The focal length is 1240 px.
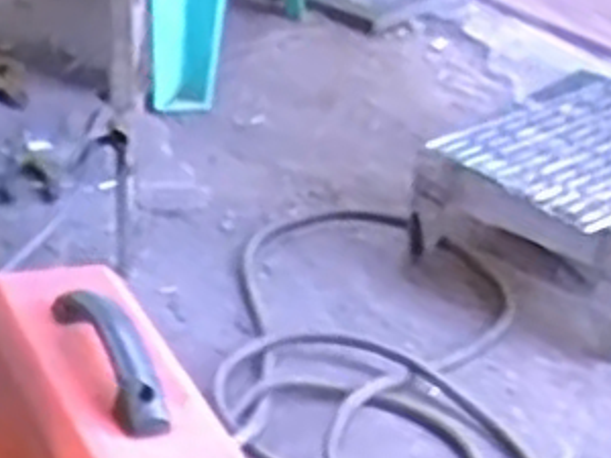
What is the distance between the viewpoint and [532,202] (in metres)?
1.337

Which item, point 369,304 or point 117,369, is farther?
point 369,304

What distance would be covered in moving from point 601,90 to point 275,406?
2.068 ft

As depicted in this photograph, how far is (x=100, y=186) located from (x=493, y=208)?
47.1cm

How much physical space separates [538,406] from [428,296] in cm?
21.9

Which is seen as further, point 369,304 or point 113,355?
point 369,304

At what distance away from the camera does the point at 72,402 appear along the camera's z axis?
0.875 meters

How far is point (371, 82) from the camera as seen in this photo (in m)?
1.884

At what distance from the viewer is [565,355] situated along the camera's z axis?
1312 mm

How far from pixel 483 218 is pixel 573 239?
0.127m

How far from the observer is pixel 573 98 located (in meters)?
1.532

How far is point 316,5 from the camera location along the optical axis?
7.022 feet

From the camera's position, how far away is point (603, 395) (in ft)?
4.108

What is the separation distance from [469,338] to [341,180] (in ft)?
1.232

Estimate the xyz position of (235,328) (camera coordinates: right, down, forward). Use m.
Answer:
(-0.074, 0.104, 1.289)

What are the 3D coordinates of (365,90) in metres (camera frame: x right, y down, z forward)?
(0.087, -0.203, 1.856)

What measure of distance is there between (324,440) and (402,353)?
172mm

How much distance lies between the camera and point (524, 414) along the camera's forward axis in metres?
1.207

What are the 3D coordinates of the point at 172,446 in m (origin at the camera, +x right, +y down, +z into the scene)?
(-0.091, 0.149, 0.835)

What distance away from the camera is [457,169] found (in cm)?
137.3
